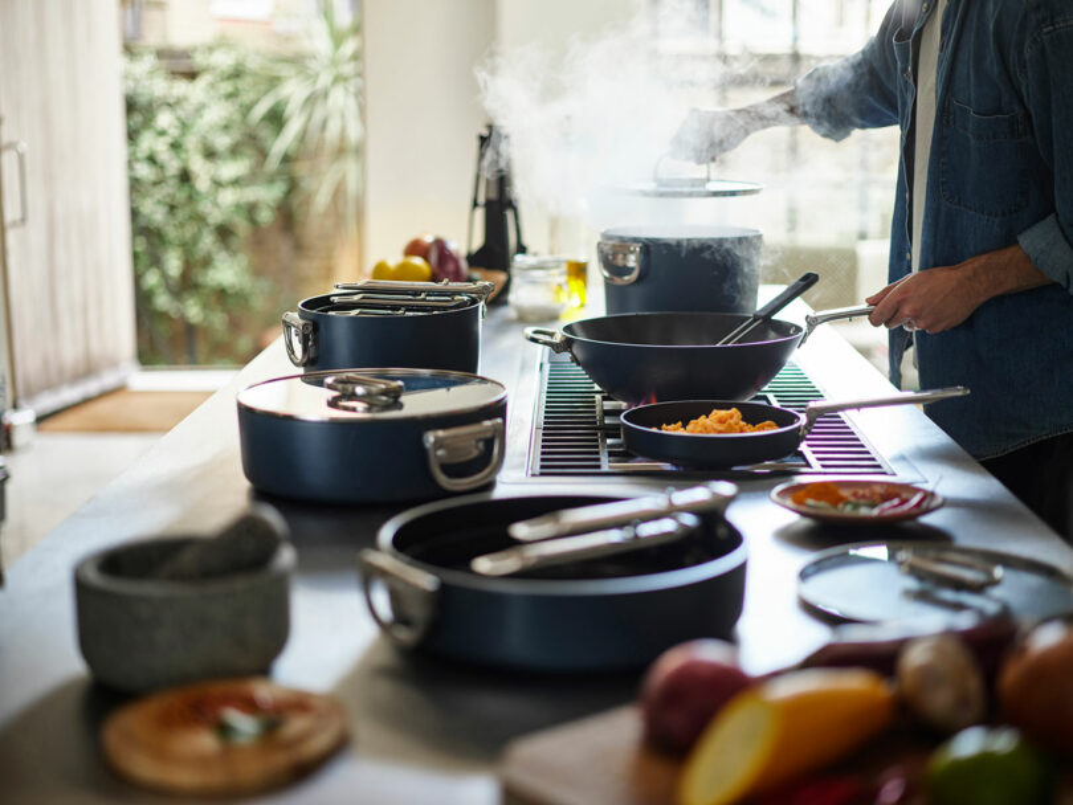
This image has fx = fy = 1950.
### Does the camera see the stone pestle at (x=228, y=548) from a shorter distance than the small frying pan at (x=741, y=444)? Return a boolean.
true

### Could you check which is nearer to the camera, the point at (x=708, y=628) or the stockpot lid at (x=372, y=395)? Reply in plain English.
Depth-wise, of the point at (x=708, y=628) and the stockpot lid at (x=372, y=395), the nearer is the point at (x=708, y=628).

### Looking at this photo, what's the depth of the point at (x=995, y=212)? Reply in plain English.
By my estimate, the point at (x=995, y=212) is 9 feet from the camera.

### The point at (x=1032, y=258): less than 12 feet from camera? Return a boolean.
true

### Tell me the distance from the viewpoint to the point at (x=186, y=558). Reply in plain English.
Along the camera's viewing axis, the point at (x=186, y=558) is 5 feet out.

### Say how far the stockpot lid at (x=372, y=395) is from the point at (x=995, y=212). Reply in plain English.
The straight-line distance between the stockpot lid at (x=372, y=395) and the point at (x=995, y=212) is 4 feet.

